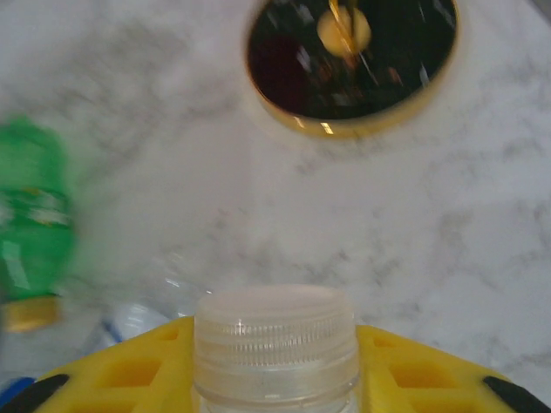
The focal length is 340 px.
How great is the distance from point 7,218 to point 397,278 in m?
0.26

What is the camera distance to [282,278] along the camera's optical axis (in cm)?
23.6

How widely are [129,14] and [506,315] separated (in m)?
0.40

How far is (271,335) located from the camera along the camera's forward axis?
70 mm

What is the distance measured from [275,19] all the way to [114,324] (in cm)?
26.3

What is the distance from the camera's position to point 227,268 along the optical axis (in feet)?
0.81

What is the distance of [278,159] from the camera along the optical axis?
0.847ft

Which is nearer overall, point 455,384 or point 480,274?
point 455,384

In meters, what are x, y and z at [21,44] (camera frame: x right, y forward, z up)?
(-0.262, 0.353, 0.168)

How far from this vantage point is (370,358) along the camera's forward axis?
70 mm

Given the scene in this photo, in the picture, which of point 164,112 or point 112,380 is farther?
point 164,112

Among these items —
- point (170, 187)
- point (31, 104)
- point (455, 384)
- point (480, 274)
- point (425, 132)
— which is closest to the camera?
point (455, 384)

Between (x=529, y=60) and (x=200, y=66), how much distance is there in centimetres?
24.9

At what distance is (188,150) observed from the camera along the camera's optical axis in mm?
277

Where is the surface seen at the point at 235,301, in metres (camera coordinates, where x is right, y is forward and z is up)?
(-0.010, 0.084, -0.023)

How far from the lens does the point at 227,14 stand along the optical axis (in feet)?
1.00

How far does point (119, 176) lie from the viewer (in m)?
0.29
